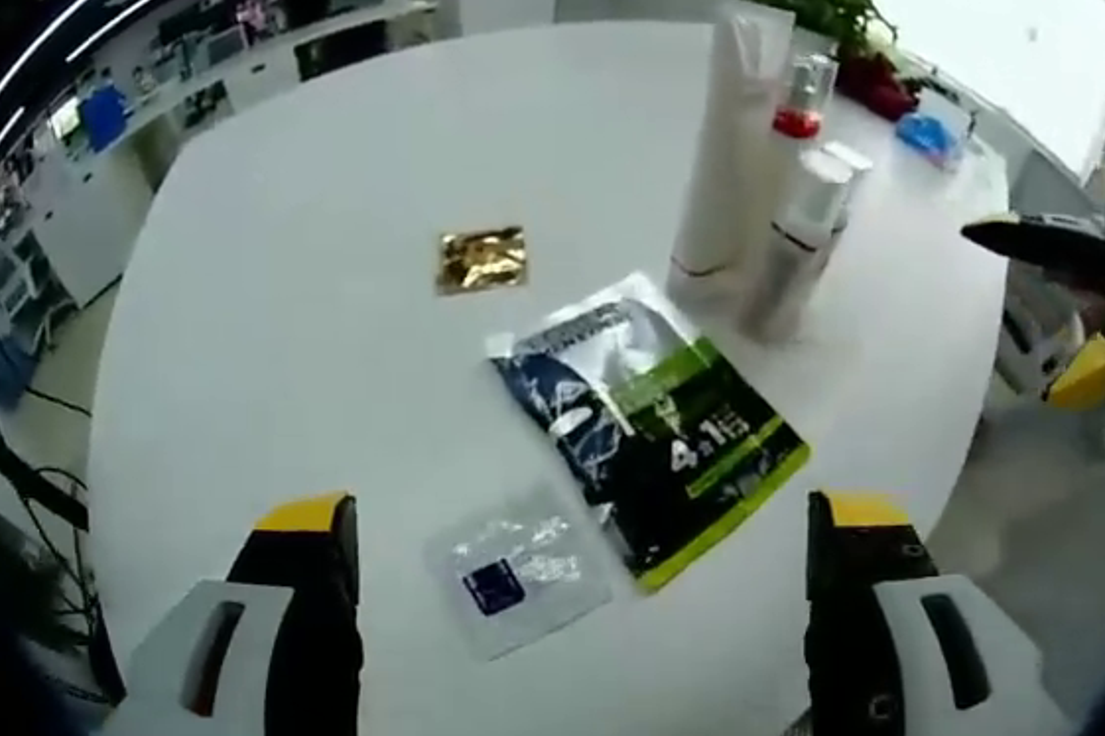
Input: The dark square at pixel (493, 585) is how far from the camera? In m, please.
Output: Somewhere near 0.155 m.
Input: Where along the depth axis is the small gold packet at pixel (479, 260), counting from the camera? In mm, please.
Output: It's 286 mm away.
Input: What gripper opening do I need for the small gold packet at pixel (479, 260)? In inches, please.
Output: Best guess: 2.4 in.
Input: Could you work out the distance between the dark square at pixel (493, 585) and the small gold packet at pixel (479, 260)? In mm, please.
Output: 208 mm or so.
